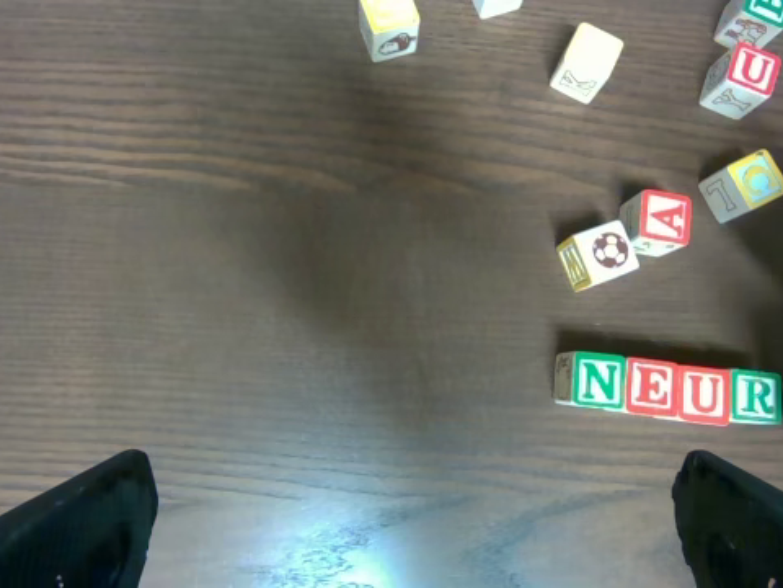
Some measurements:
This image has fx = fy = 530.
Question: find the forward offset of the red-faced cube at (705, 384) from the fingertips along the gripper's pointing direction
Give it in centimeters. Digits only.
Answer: 16.9

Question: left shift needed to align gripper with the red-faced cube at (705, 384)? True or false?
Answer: false

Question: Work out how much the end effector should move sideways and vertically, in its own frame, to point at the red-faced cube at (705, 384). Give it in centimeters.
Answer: right 16.4, then down 10.0

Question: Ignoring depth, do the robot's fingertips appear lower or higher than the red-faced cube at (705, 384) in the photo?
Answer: lower

